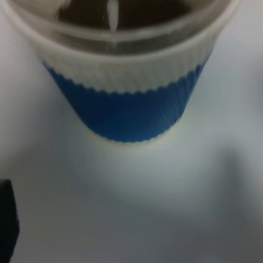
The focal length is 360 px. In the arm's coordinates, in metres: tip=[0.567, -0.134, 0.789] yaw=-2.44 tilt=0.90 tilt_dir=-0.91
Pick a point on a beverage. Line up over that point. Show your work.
Beverage: at (122, 2)
Spot straight below the gripper: (160, 241)
Gap right in the image ≈ -0.020 m
Gap up in the image ≈ 0.093 m
Image right, in the arm's axes = (cos(yaw), sin(yaw)) = (cos(-2.44), sin(-2.44)) = (-0.764, -0.645)
Image up, in the arm's axes = (-sin(yaw), cos(yaw)) = (0.645, -0.764)
Move = gap right × image right + gap up × image up = -0.020 × (-0.764, -0.645) + 0.093 × (0.645, -0.764) = (0.075, -0.058) m
New position = tip + move = (0.567, -0.134) + (0.075, -0.058) = (0.642, -0.192) m
Length of the move = √(0.075² + (-0.058)²) = 0.095 m
Lined up before the move (within 0.02 m)? 0.095 ≥ 0.02, so no
